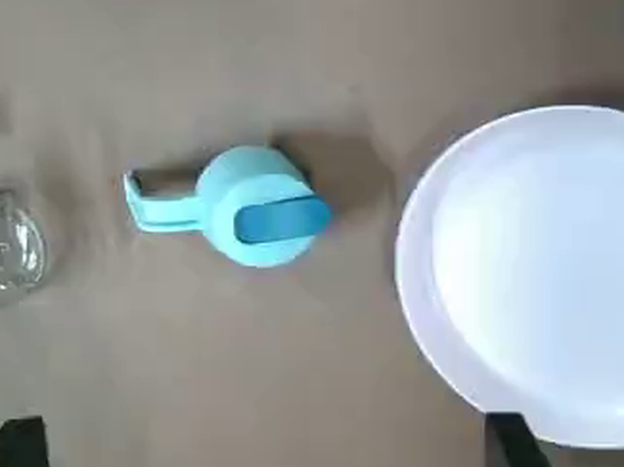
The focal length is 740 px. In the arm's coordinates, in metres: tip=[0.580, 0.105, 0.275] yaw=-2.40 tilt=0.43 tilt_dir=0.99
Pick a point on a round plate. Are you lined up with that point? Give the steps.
Round plate: pixel (588, 268)
Where the gripper would land: (501, 166)
Offset right in the image ≈ 0.046 m
Offset up in the image ≈ -0.052 m
Image right, in the arm's axes = (cos(yaw), sin(yaw)) = (cos(-2.40), sin(-2.40)) = (-0.737, -0.675)
Image up, in the arm's axes = (-sin(yaw), cos(yaw)) = (0.675, -0.737)
Move = offset right * image right + offset up * image up = 0.046 * (-0.737, -0.675) + (-0.052) * (0.675, -0.737) = (-0.069, 0.007) m
Goal = tip + move = (0.580, 0.105) + (-0.069, 0.007) = (0.511, 0.112) m
Distance to move = sqrt((-0.069)^2 + 0.007^2) = 0.069 m
Lined up (within 0.02 m)? 0.069 >= 0.02, so no
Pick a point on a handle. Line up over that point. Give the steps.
Handle: pixel (159, 215)
Where the gripper would land: (501, 166)
Offset right in the image ≈ -0.183 m
Offset up in the image ≈ -0.033 m
Image right, in the arm's axes = (cos(yaw), sin(yaw)) = (cos(-2.40), sin(-2.40)) = (-0.737, -0.675)
Image up, in the arm's axes = (-sin(yaw), cos(yaw)) = (0.675, -0.737)
Move = offset right * image right + offset up * image up = -0.183 * (-0.737, -0.675) + (-0.033) * (0.675, -0.737) = (0.113, 0.148) m
Goal = tip + move = (0.580, 0.105) + (0.113, 0.148) = (0.693, 0.253) m
Distance to move = sqrt(0.113^2 + 0.148^2) = 0.186 m
Already lined up (within 0.02 m)? 0.186 >= 0.02, so no
